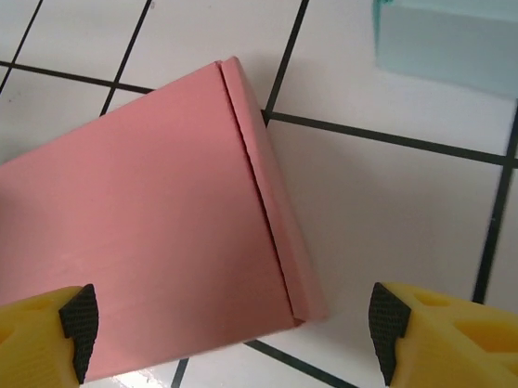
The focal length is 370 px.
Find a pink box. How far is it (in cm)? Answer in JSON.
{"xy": [123, 250], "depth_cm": 14.0}
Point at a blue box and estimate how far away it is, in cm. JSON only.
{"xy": [457, 18], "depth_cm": 12.0}
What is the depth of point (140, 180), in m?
0.145
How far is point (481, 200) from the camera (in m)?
0.138
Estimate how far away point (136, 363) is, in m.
0.127
